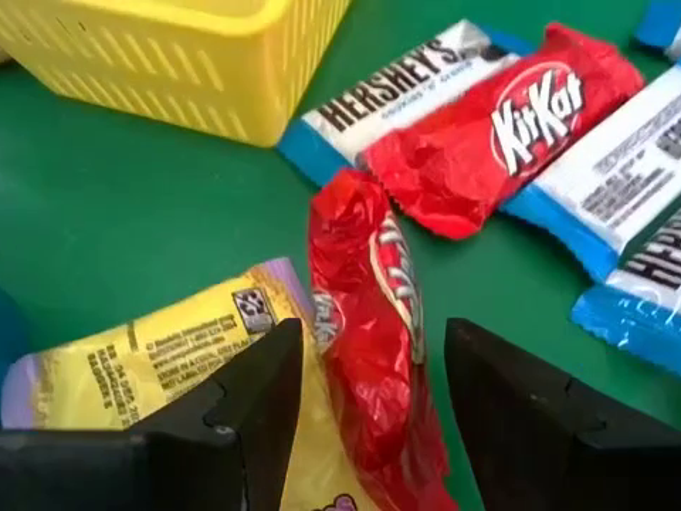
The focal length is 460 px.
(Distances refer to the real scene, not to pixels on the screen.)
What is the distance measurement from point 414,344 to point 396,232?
1.10 inches

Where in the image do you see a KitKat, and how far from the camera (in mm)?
(502,121), 134 mm

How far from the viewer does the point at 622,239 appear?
126 mm

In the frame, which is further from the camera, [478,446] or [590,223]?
[590,223]

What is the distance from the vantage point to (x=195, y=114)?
13.8cm

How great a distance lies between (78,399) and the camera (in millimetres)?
104

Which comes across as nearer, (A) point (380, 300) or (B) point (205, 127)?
(A) point (380, 300)

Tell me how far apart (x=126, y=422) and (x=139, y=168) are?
84 mm

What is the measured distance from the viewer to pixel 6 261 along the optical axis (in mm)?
133

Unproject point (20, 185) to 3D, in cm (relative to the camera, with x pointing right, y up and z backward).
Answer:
(-10.6, 2.3, -14.6)

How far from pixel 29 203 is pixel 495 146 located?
0.477 ft

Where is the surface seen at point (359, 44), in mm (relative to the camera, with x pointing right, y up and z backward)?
(7, 79, -174)

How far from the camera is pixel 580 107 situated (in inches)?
5.50

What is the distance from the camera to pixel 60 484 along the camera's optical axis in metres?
0.036

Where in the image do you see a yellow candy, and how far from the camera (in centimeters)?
[141, 361], 10.8 centimeters

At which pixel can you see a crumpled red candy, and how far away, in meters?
(371, 320), 0.101 meters

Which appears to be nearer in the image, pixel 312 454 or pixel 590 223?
pixel 312 454

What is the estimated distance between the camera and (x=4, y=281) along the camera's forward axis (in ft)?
0.426

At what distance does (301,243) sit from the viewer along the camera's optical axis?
0.136 m

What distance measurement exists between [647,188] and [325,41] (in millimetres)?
107
